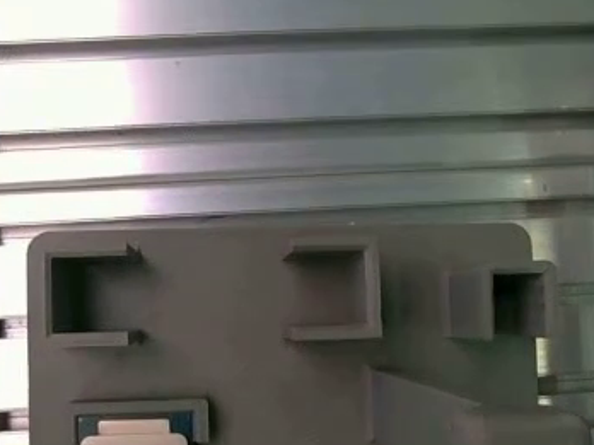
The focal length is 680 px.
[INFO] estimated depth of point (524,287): 27.7 centimetres
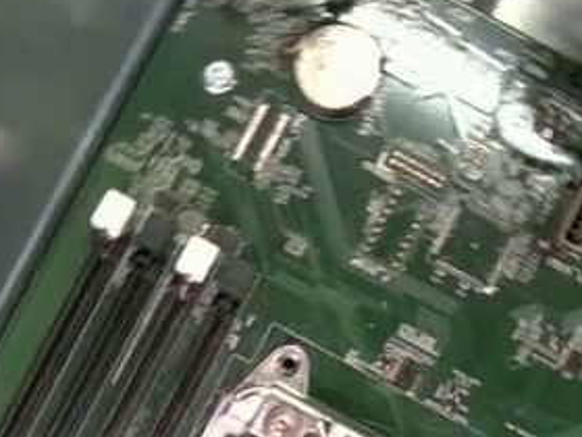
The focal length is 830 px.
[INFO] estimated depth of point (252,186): 20.0 centimetres
